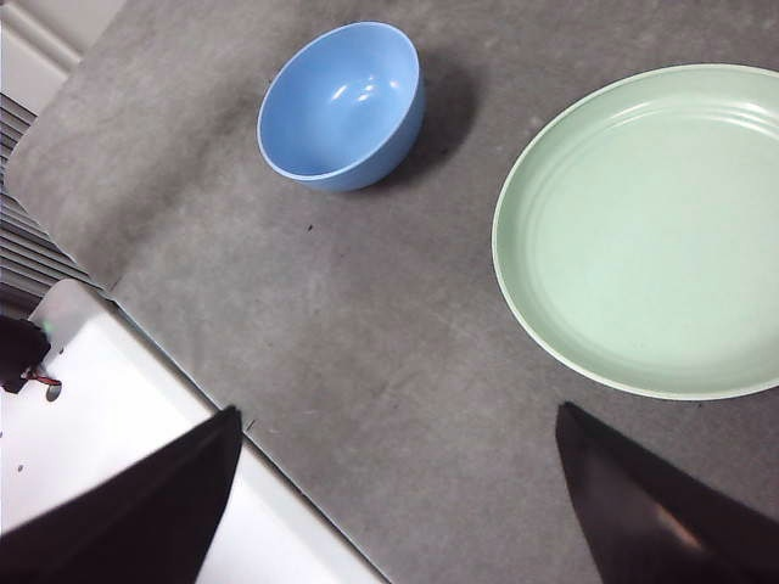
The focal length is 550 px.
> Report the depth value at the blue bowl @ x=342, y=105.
46.1 cm.
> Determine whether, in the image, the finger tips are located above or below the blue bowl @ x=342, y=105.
Below.
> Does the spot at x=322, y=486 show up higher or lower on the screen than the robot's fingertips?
Lower.
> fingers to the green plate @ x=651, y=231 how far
25.7 cm.
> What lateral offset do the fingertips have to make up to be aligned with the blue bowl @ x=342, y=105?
4.8 cm left.
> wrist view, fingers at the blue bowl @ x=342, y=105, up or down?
Up.
